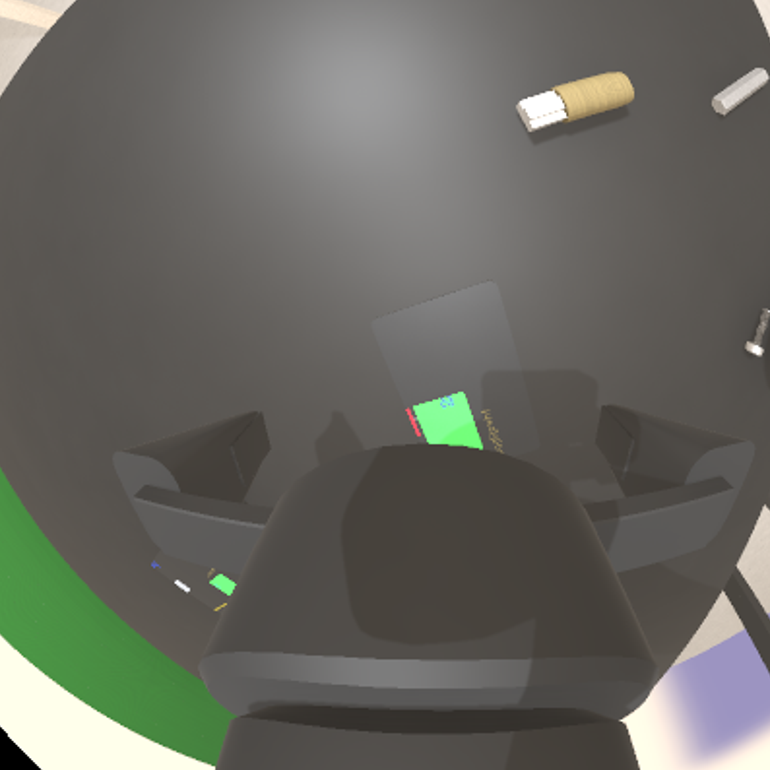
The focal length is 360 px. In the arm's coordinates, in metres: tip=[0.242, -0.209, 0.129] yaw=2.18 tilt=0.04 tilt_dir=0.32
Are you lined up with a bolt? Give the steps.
Bolt: pixel (759, 334)
Spot straight below the gripper: (433, 366)
Error right in the image ≈ 0.176 m
Error up in the image ≈ 0.015 m
Image right, in the arm's axes = (cos(yaw), sin(yaw)) = (cos(2.18), sin(2.18)) = (-0.572, 0.820)
Image up, in the arm's axes = (-sin(yaw), cos(yaw)) = (-0.820, -0.572)
Move = error right * image right + error up * image up = 0.176 * (-0.572, 0.820) + 0.015 * (-0.820, -0.572) = (-0.113, 0.136) m
Target = tip + move = (0.242, -0.209) + (-0.113, 0.136) = (0.129, -0.073) m
Length of the move = sqrt((-0.113)^2 + 0.136^2) = 0.177 m
Lined up (within 0.02 m)? 0.177 >= 0.02, so no
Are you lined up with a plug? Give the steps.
Plug: pixel (577, 99)
Spot straight below the gripper: (433, 366)
Error right in the image ≈ 0.055 m
Error up in the image ≈ 0.108 m
Image right, in the arm's axes = (cos(yaw), sin(yaw)) = (cos(2.18), sin(2.18)) = (-0.572, 0.820)
Image up, in the arm's axes = (-sin(yaw), cos(yaw)) = (-0.820, -0.572)
Move = error right * image right + error up * image up = 0.055 * (-0.572, 0.820) + 0.108 * (-0.820, -0.572) = (-0.120, -0.017) m
Target = tip + move = (0.242, -0.209) + (-0.120, -0.017) = (0.122, -0.226) m
Length of the move = sqrt((-0.120)^2 + (-0.017)^2) = 0.121 m
Lined up (within 0.02 m)? 0.121 >= 0.02, so no
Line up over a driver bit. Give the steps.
Driver bit: pixel (739, 90)
Spot straight below the gripper: (433, 366)
Error right in the image ≈ 0.149 m
Error up in the image ≈ 0.141 m
Image right, in the arm's axes = (cos(yaw), sin(yaw)) = (cos(2.18), sin(2.18)) = (-0.572, 0.820)
Image up, in the arm's axes = (-sin(yaw), cos(yaw)) = (-0.820, -0.572)
Move = error right * image right + error up * image up = 0.149 * (-0.572, 0.820) + 0.141 * (-0.820, -0.572) = (-0.201, 0.042) m
Target = tip + move = (0.242, -0.209) + (-0.201, 0.042) = (0.041, -0.167) m
Length of the move = sqrt((-0.201)^2 + 0.042^2) = 0.205 m
Already lined up (within 0.02 m)? 0.205 >= 0.02, so no
